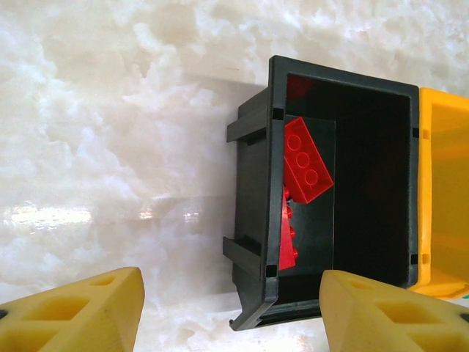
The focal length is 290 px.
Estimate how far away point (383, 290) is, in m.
0.074
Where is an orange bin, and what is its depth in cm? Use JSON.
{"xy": [443, 147], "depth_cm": 29.2}
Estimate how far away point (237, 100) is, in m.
0.243
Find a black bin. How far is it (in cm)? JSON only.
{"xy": [357, 229], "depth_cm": 24.3}
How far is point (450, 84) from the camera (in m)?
0.335
